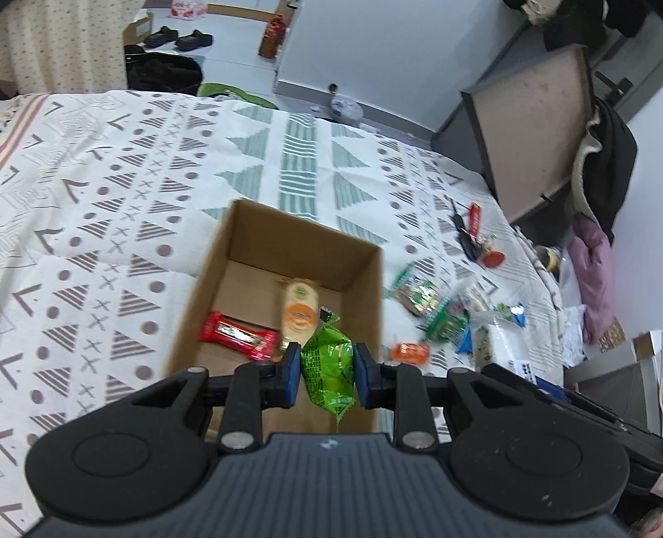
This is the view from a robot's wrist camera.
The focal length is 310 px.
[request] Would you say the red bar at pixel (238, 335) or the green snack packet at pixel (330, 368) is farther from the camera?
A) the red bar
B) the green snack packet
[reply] A
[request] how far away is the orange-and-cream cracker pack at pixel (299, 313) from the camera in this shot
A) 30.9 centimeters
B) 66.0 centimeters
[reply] A
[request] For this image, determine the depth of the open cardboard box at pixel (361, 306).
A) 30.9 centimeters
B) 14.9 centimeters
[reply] A
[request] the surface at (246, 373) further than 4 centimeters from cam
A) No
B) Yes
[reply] B
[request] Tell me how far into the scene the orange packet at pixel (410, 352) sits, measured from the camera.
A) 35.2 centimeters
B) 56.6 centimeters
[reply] A
